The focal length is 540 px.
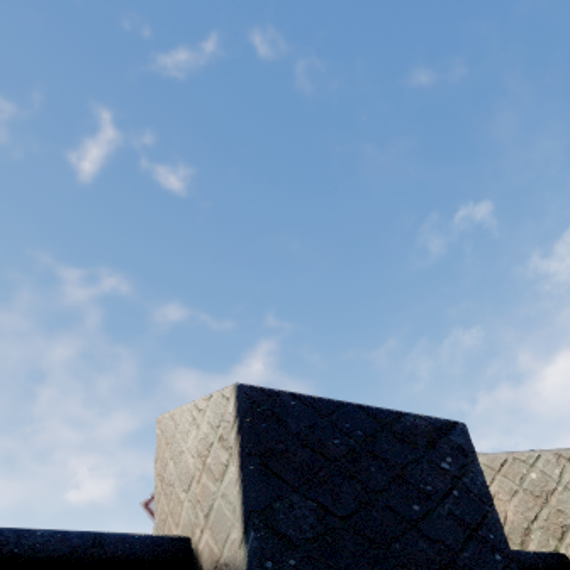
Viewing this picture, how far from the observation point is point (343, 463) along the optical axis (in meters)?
2.24

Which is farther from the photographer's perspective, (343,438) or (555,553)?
(555,553)

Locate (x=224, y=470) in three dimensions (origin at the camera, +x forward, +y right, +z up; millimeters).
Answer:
(2109, -244, -772)

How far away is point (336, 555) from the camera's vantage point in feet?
6.31

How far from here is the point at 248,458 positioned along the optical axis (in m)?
2.05

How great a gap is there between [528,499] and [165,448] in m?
2.53

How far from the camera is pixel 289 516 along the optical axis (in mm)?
1948

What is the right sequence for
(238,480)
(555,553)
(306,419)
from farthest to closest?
1. (555,553)
2. (306,419)
3. (238,480)

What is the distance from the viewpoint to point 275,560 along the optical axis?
1802mm

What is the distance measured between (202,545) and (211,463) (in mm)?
340

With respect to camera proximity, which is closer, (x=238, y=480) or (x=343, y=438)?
(x=238, y=480)

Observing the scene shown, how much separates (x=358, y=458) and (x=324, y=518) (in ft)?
1.19

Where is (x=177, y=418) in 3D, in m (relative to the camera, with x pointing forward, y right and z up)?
(2.91, -0.59, -0.76)

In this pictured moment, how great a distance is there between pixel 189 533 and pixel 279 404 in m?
0.73

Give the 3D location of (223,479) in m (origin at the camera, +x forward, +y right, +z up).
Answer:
(2.10, -0.25, -0.81)

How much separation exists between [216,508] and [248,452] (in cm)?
28

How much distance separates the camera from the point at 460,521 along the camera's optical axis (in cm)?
231

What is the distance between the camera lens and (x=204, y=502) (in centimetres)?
223

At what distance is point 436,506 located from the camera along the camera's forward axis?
2313 millimetres

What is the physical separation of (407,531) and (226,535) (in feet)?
2.55

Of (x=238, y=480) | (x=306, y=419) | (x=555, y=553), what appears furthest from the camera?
(x=555, y=553)

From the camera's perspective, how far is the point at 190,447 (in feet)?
8.46
